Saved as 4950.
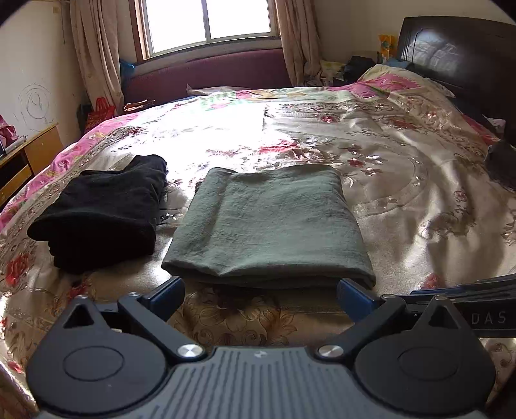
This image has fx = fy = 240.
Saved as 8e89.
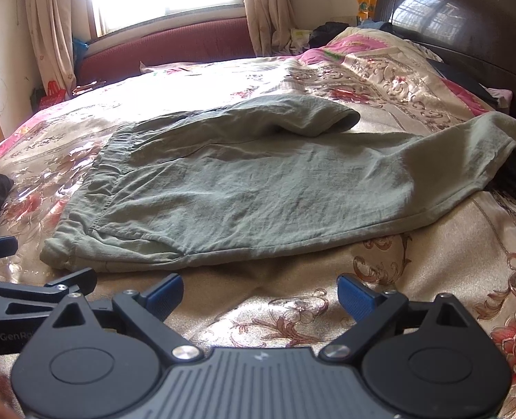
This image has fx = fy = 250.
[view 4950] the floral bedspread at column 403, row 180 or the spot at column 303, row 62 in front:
the floral bedspread at column 403, row 180
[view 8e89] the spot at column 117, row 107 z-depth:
0.623 metres
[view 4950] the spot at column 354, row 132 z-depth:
0.605 metres
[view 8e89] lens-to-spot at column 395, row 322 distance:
0.068 metres
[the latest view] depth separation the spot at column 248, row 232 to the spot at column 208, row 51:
1.601 metres
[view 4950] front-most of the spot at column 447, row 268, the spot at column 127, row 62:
the spot at column 447, row 268
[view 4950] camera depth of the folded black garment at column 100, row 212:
0.258 metres
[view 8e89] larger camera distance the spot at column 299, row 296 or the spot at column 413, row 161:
the spot at column 413, row 161
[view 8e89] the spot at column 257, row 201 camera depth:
0.240 metres
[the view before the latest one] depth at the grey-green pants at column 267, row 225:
0.258 metres
